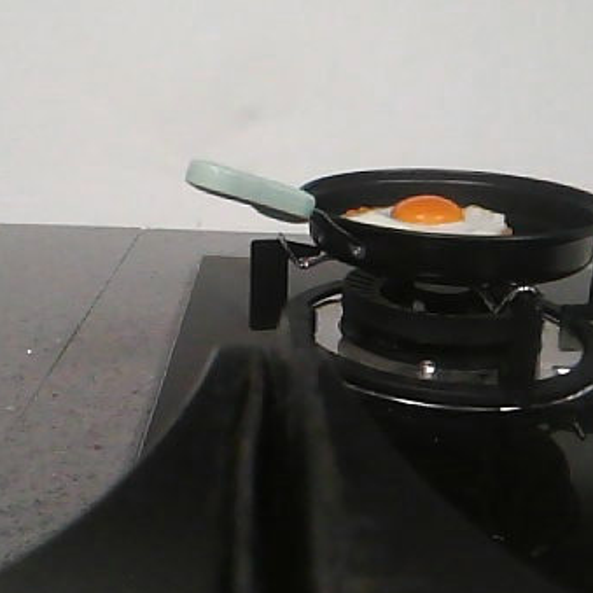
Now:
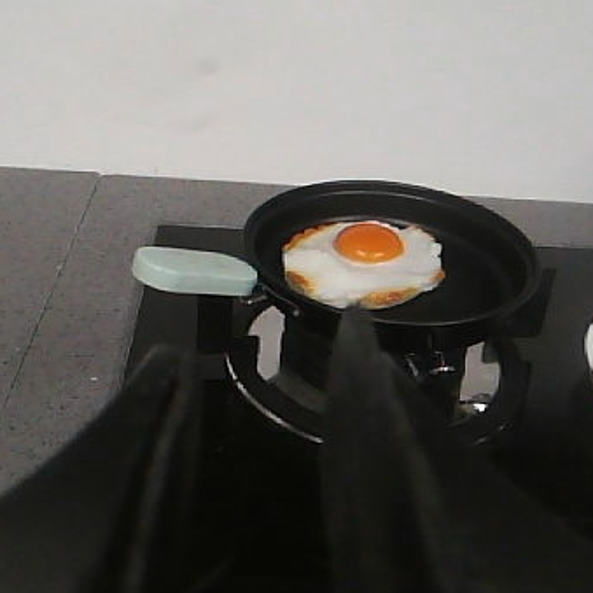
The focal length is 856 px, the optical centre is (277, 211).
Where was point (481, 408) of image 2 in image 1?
[565, 371]
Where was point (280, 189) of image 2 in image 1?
hidden
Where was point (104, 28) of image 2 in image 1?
[148, 77]
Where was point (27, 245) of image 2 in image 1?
[69, 272]
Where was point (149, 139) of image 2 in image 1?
[192, 189]
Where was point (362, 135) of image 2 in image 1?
hidden
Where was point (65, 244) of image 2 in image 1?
[108, 271]
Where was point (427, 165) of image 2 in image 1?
hidden
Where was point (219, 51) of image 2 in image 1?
[261, 96]
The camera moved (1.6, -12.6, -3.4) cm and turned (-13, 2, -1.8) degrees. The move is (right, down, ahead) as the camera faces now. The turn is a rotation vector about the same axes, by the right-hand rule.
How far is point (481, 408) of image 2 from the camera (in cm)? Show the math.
Match in image 1: (565, 371)
Lens distortion: small
Corrected for the turn = (565, 371) rotated by (13, -2, 1.8) degrees = (525, 183)
Disparity in y = 183 - 408 = -225 px
Pixels from centre = 183 - 211 = -28 px
Depth = (focal length * move down - pixels from centre * move ahead) / disparity = (856 * (-12.6) - (-28) * (-3.4)) / (-225) = (-10785.6 - 95.2) / (-225) = -10880.8 / (-225) = 48.4 cm
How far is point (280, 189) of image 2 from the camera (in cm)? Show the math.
Match in image 1: hidden, so can't triangulate
Depth by eye ~ 76.8 cm
